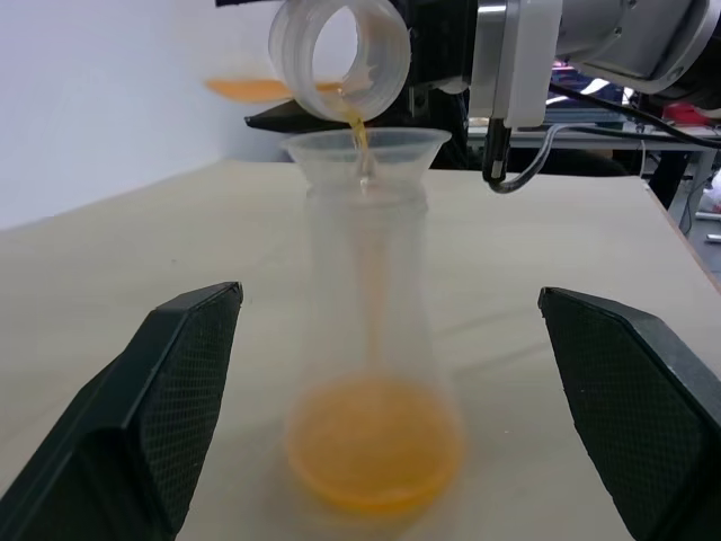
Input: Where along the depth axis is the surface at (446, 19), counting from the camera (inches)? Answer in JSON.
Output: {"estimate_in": 6.9}
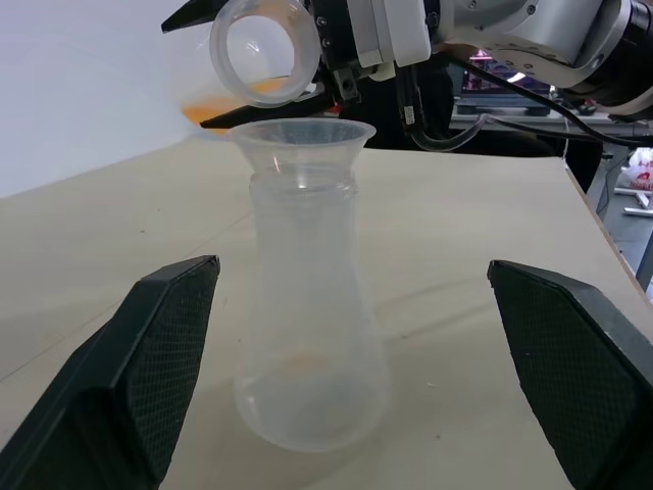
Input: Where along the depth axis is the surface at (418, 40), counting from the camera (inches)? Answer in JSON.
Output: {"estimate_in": 7.3}
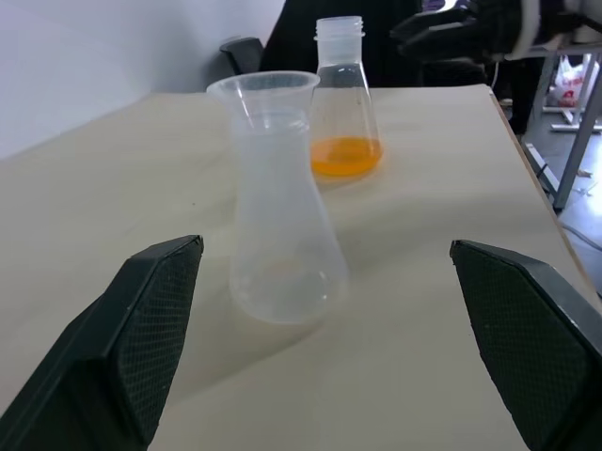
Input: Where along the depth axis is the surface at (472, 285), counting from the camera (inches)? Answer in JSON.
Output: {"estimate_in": 3.6}
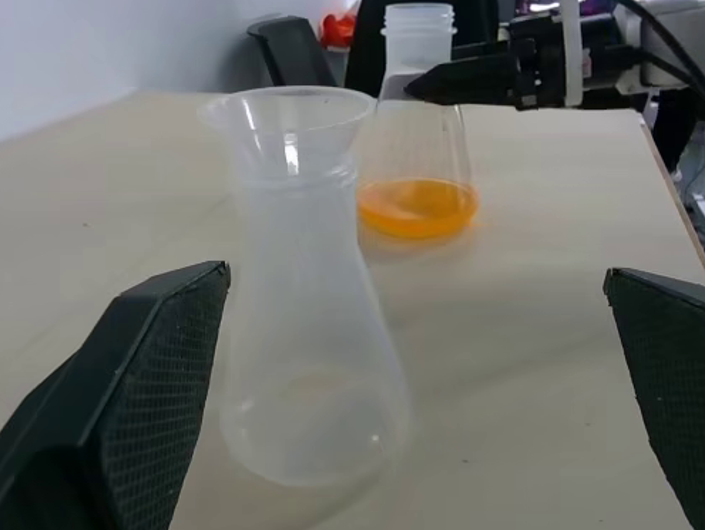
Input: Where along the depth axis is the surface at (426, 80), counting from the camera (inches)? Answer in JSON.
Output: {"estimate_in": 13.6}
